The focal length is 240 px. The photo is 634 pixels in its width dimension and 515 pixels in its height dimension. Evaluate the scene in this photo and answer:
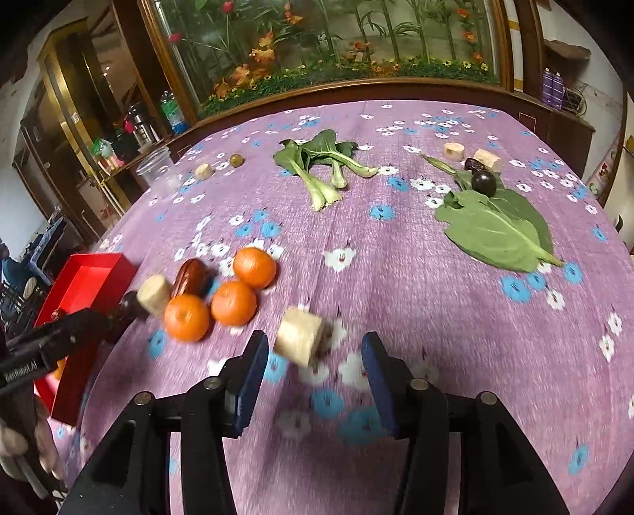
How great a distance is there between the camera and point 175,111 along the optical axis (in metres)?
1.052

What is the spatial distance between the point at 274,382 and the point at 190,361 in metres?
0.073

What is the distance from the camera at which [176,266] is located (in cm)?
23.9

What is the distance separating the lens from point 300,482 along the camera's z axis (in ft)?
0.319

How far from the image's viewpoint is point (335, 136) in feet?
0.964

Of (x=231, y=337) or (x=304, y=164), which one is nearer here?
(x=231, y=337)

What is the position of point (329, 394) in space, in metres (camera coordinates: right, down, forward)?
(0.009, 0.070, 0.128)

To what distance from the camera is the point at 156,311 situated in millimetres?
188

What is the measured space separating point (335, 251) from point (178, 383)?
164 mm

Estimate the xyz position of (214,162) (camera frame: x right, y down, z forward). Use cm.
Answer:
(-20.2, -22.5, 42.8)

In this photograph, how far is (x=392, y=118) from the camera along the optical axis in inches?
14.91

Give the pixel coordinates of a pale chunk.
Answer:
(299, 335)

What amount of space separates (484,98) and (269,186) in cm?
126.6

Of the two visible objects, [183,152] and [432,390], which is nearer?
[432,390]

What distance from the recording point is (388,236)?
191mm

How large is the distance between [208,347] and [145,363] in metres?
0.073

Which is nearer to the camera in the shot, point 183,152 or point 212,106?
point 212,106

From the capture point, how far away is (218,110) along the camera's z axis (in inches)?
43.92
